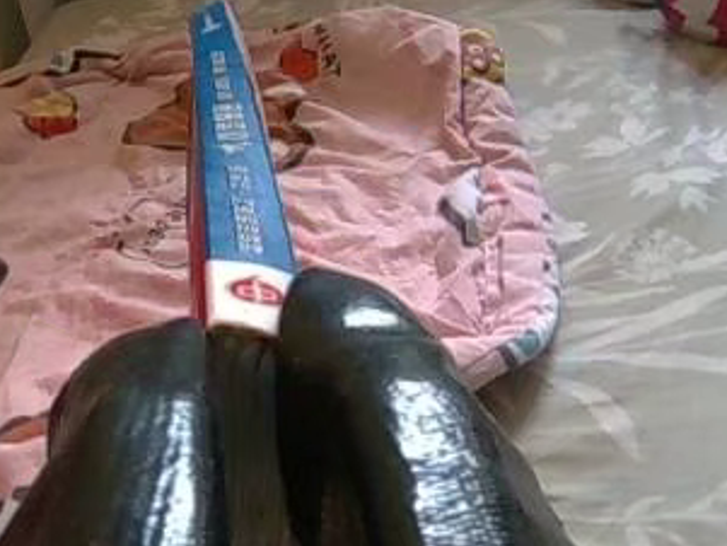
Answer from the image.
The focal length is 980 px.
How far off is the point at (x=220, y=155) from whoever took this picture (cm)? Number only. 13.2
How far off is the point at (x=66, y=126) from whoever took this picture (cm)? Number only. 92.5
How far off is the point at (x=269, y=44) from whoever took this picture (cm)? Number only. 102.5
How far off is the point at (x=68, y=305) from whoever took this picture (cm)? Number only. 67.5
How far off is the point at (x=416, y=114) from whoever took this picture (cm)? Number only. 85.7
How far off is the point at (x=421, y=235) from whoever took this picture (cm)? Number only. 71.2
